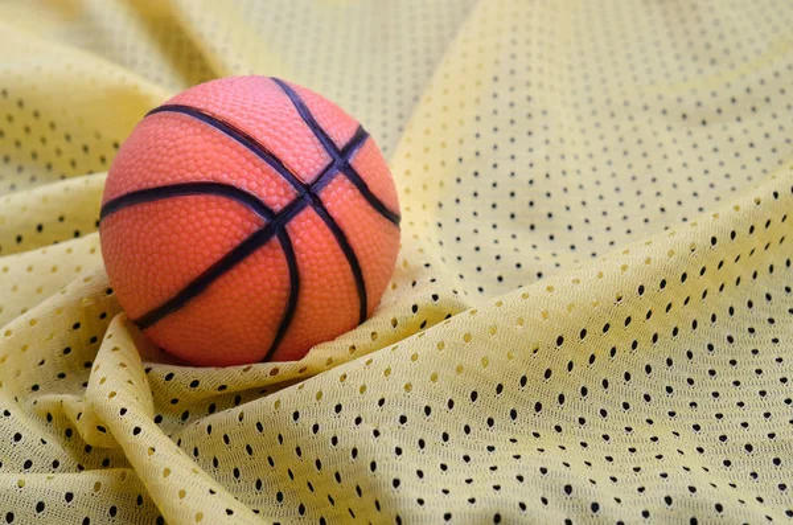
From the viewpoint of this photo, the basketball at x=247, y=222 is 0.223 m away.
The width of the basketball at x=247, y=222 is 0.060 m.
